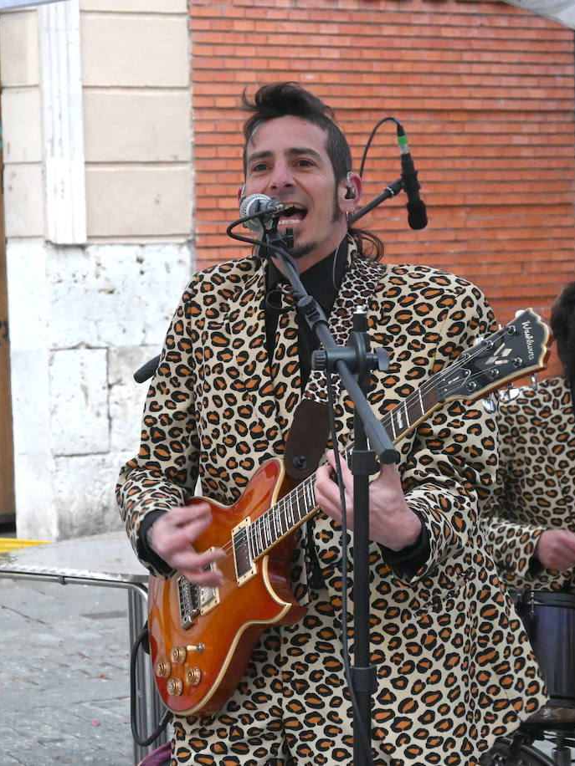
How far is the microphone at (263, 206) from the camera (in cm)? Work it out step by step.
Edge pixels: (239, 204), (274, 226)
Actual size across the line of sight ≈ 8.5 cm
Size in pixels = sqrt((274 - 239)^2 + (226 - 204)^2) = 41 px
Focal length ≈ 1450 px
Distance from the camera = focal length * actual size / size in pixels = 1450 * 8.5 / 41 = 300.6 cm
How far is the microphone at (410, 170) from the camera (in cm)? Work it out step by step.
Edge pixels: (400, 125), (419, 229)
Actual size across the line of sight ≈ 30.7 cm
Size in pixels = sqrt((419 - 400)^2 + (229 - 125)^2) = 106 px
Distance from the camera = focal length * actual size / size in pixels = 1450 * 30.7 / 106 = 420.0 cm
